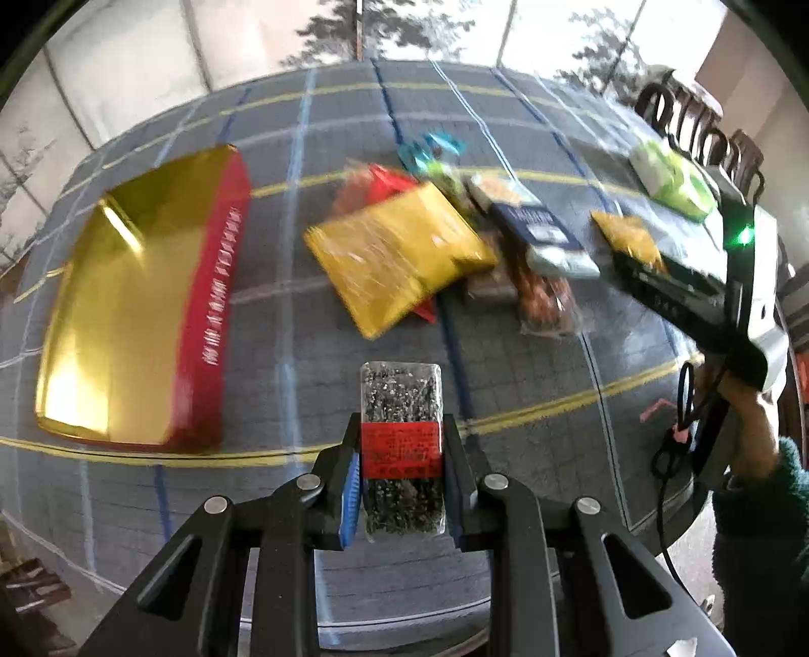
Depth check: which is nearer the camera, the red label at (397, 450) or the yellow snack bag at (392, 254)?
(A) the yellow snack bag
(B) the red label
B
